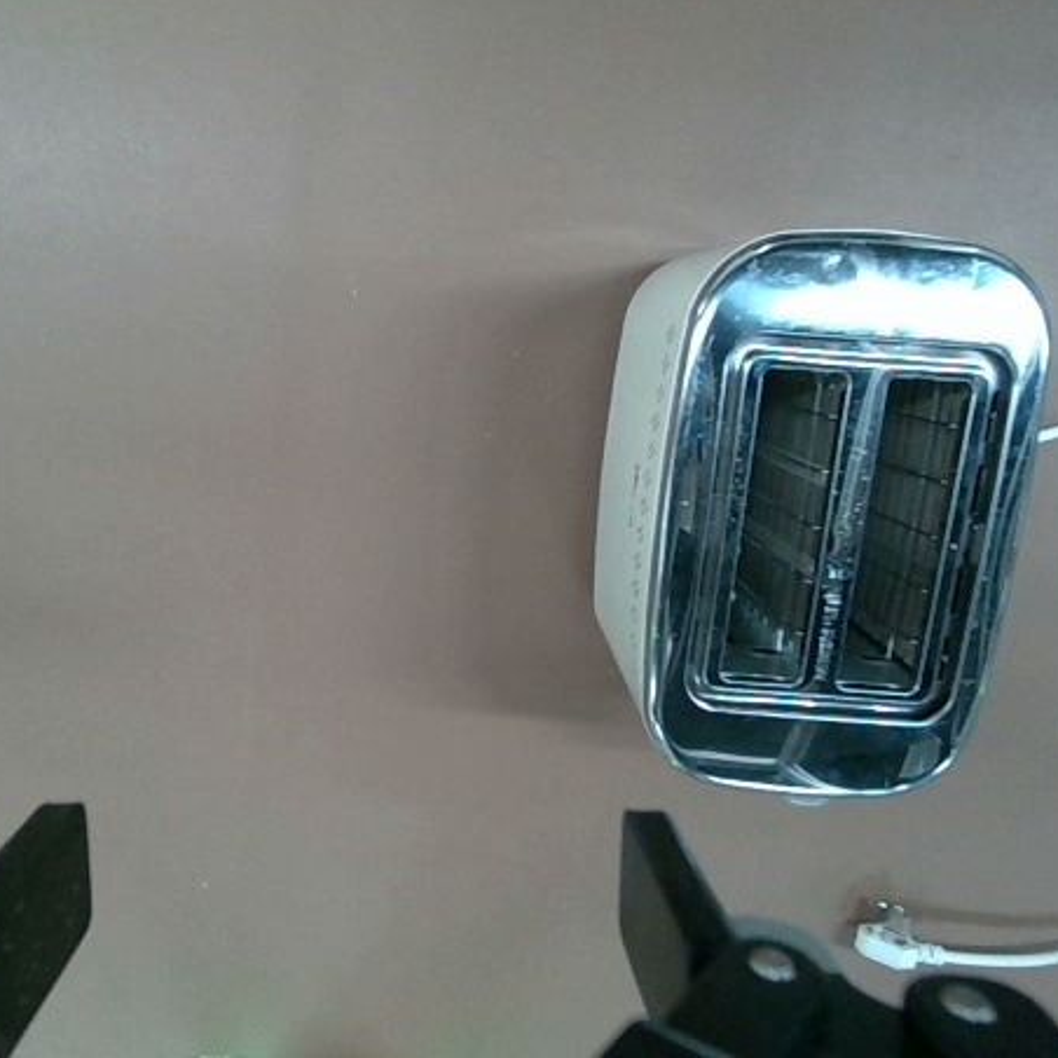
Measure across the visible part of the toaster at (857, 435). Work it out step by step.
Real size ~ 24.8 cm
Edges: (650, 734), (986, 250)
Apparent size = sqrt((986 - 650)**2 + (734 - 250)**2) = 589 px
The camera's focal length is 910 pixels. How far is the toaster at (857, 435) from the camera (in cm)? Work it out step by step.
Distance = focal length * real size / apparent size = 910 * 24.8 / 589 = 38.3 cm
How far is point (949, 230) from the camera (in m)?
0.535
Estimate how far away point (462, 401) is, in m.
0.562
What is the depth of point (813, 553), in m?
0.399
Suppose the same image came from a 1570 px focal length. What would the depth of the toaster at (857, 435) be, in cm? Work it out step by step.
Distance = focal length * real size / apparent size = 1570 * 24.8 / 589 = 66.1 cm
